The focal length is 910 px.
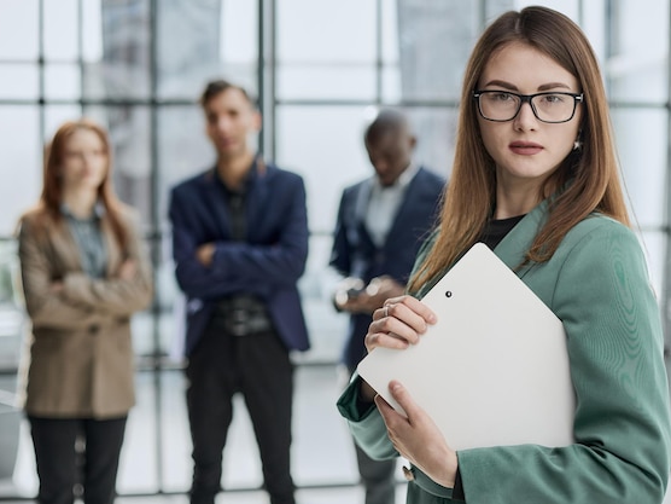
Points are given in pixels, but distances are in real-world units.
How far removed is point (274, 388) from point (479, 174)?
6.95ft

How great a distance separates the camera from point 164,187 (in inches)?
170

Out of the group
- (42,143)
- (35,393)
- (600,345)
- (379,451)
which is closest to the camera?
(600,345)

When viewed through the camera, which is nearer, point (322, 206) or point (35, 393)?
point (35, 393)

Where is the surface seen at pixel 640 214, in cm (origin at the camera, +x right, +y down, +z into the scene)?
(154, -19, 461)

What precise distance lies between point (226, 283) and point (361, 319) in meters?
0.52

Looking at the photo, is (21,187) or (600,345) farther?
(21,187)

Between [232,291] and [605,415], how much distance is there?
2353 mm

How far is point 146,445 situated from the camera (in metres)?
4.31

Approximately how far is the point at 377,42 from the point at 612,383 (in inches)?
137

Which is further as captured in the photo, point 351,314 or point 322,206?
point 322,206

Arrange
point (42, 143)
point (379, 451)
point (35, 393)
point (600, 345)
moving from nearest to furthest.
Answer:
point (600, 345) → point (379, 451) → point (35, 393) → point (42, 143)

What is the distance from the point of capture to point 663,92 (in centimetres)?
444

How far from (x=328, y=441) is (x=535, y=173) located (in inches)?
132

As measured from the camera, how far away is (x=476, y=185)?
1.40m

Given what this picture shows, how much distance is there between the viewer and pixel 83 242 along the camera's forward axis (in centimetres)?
342

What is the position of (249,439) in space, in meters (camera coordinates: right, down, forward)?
(-0.44, 0.94, 4.60)

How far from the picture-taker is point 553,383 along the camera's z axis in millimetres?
1142

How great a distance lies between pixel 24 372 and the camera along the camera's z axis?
3404 mm

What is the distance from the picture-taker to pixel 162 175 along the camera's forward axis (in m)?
4.32

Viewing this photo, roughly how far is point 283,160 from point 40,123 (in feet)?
3.71

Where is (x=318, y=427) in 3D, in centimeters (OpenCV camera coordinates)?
(-8, 84, 437)

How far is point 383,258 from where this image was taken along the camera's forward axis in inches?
132
